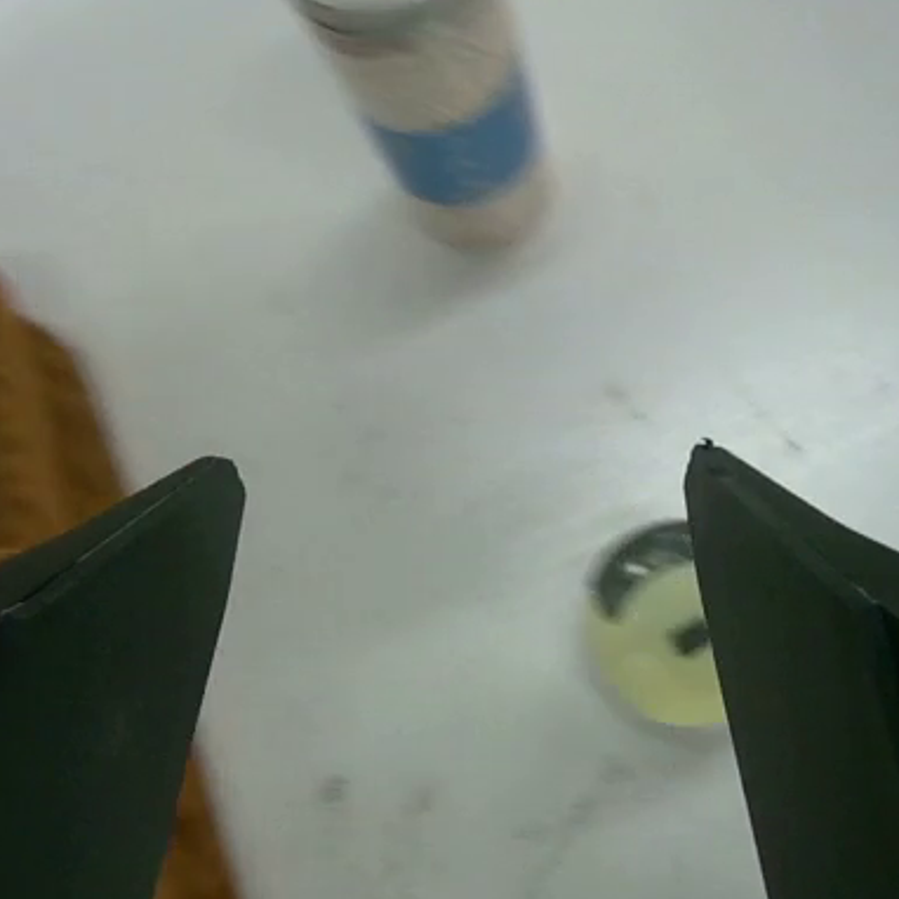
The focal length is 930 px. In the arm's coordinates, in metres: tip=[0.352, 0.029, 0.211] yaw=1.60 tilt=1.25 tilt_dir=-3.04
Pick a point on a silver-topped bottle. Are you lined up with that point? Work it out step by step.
Silver-topped bottle: pixel (417, 41)
Where the gripper would land if lowered straight down: (601, 604)
Error right in the picture ≈ -0.025 m
Error up in the picture ≈ 0.132 m
Picture right, in the arm's axes = (cos(yaw), sin(yaw)) = (cos(1.60), sin(1.60)) = (-0.029, 1.000)
Picture up, in the arm's axes = (-sin(yaw), cos(yaw)) = (-1.000, -0.029)
Move = error right × picture right + error up × picture up = -0.025 × (-0.029, 1.000) + 0.132 × (-1.000, -0.029) = (-0.131, -0.029) m
Target = tip + move = (0.352, 0.029) + (-0.131, -0.029) = (0.221, 0.000) m
Length of the move = √((-0.131)² + (-0.029)²) = 0.134 m
Lined up (within 0.02 m)? 0.134 ≥ 0.02, so no
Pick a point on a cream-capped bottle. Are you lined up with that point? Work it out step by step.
Cream-capped bottle: pixel (431, 88)
Where the gripper would land if lowered straight down: (601, 604)
Error right in the picture ≈ -0.027 m
Error up in the picture ≈ 0.133 m
Picture right, in the arm's axes = (cos(yaw), sin(yaw)) = (cos(1.60), sin(1.60)) = (-0.029, 1.000)
Picture up, in the arm's axes = (-sin(yaw), cos(yaw)) = (-1.000, -0.029)
Move = error right × picture right + error up × picture up = -0.027 × (-0.029, 1.000) + 0.133 × (-1.000, -0.029) = (-0.132, -0.031) m
Target = tip + move = (0.352, 0.029) + (-0.132, -0.031) = (0.220, -0.002) m
Length of the move = √((-0.132)² + (-0.031)²) = 0.136 m
Lined up (within 0.02 m)? 0.136 ≥ 0.02, so no
